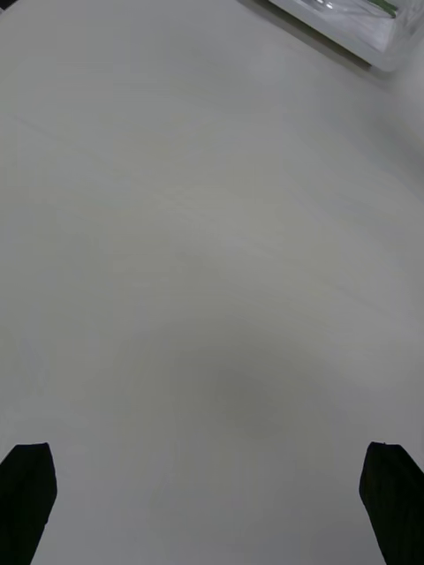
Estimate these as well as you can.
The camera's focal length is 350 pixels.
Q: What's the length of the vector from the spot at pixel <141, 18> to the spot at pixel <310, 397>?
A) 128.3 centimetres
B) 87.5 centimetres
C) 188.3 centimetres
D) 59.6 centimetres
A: D)
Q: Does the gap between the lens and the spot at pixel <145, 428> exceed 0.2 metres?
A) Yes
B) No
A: A)
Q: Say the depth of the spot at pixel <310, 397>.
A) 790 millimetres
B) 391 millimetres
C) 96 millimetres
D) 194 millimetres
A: B)
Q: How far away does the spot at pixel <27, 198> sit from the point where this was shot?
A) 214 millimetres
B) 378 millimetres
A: B)
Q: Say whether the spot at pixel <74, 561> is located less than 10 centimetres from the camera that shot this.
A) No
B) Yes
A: A)
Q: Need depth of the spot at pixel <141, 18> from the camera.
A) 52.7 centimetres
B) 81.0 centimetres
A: A)
